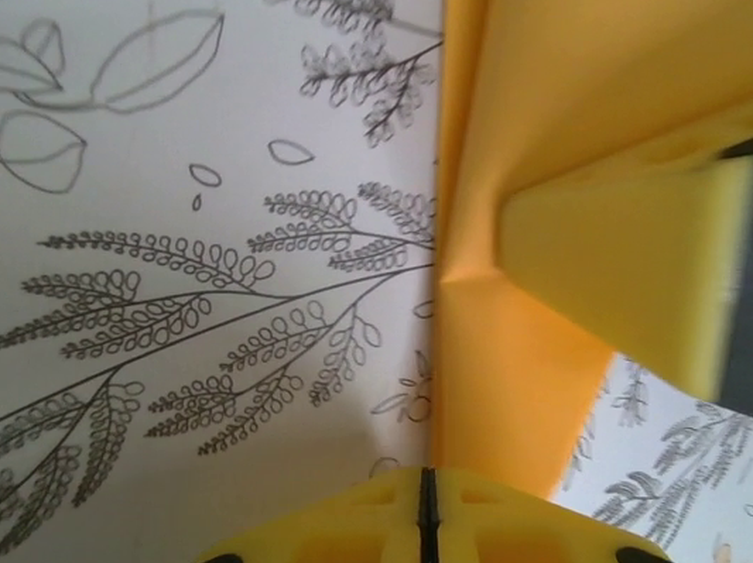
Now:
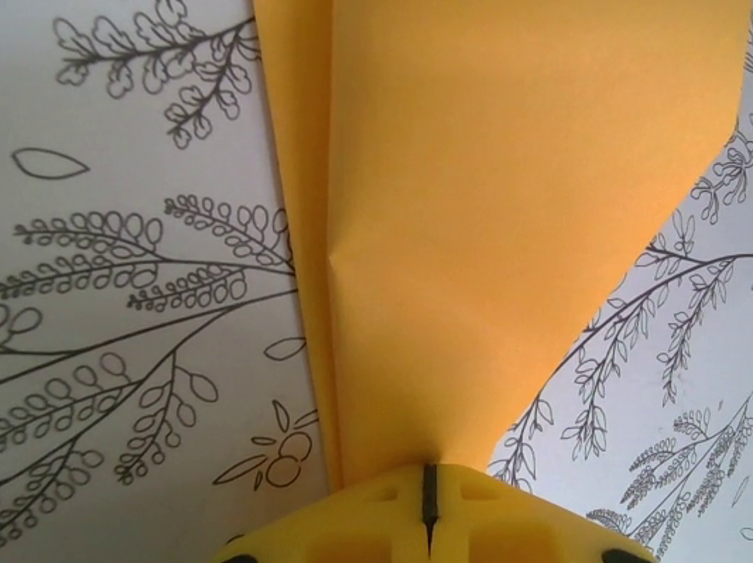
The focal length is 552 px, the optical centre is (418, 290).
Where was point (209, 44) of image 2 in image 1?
[396, 69]
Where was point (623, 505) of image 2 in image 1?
[656, 471]
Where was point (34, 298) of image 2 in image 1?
[271, 253]
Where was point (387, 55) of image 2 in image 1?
[530, 86]
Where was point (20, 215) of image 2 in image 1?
[269, 189]
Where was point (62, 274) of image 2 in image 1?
[290, 237]
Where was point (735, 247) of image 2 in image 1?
hidden
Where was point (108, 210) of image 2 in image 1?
[323, 190]
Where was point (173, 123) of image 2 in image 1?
[368, 127]
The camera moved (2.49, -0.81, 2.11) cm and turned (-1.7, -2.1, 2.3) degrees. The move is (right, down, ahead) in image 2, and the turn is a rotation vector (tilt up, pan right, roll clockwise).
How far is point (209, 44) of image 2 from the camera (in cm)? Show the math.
Same point in image 1: (396, 69)
Lens distortion: small
Without the rotation = (396, 69) rotated by (1.7, 2.1, -2.3) degrees = (407, 51)
Shift in x = 407 - 209 = 198 px
Pixels from centre = 407 - 418 = -11 px
Depth = (focal length · move right - pixels from centre · move ahead) / shift = (552 · 2.49 - (-11) · 2.11) / 198 = (1374.48 - (-23.21)) / 198 = 1397.69 / 198 = 7.1 cm
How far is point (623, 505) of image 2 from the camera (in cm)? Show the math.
Same point in image 1: (656, 471)
Lens distortion: small
Without the rotation = (656, 471) rotated by (1.7, 2.1, -2.3) degrees = (685, 446)
Shift in x = 685 - 623 = 62 px
Pixels from centre = 685 - 418 = 267 px
Depth = (focal length · move right - pixels from centre · move ahead) / shift = (552 · 2.49 - 267 · 2.11) / 62 = (1374.48 - 563.37) / 62 = 811.11 / 62 = 13.1 cm
